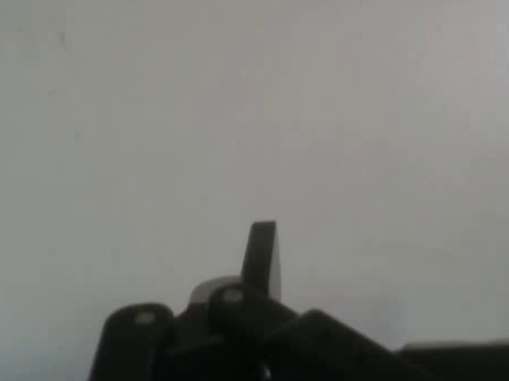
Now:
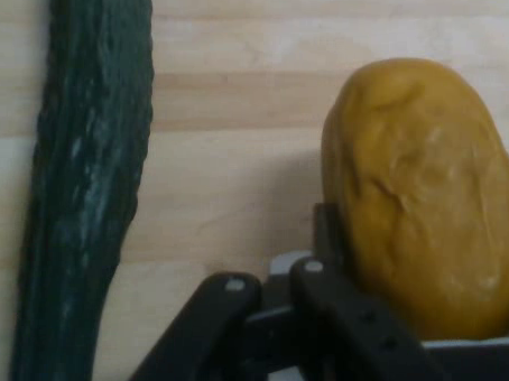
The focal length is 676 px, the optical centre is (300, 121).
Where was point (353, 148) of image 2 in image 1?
out of view
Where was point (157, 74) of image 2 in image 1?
out of view
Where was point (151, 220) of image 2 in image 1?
out of view
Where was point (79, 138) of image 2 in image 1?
out of view
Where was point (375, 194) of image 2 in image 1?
out of view
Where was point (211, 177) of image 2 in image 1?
out of view
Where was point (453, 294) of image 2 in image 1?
out of view
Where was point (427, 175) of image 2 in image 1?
out of view
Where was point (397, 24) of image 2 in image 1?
out of view
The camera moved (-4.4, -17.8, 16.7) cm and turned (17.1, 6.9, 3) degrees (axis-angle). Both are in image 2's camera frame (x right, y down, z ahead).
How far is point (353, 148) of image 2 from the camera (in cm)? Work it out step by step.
Same point in image 1: out of view, so can't triangulate
Depth ≈ 16.1 cm
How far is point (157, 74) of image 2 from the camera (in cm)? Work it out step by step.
Same point in image 1: out of view, so can't triangulate
Depth ≈ 25.8 cm
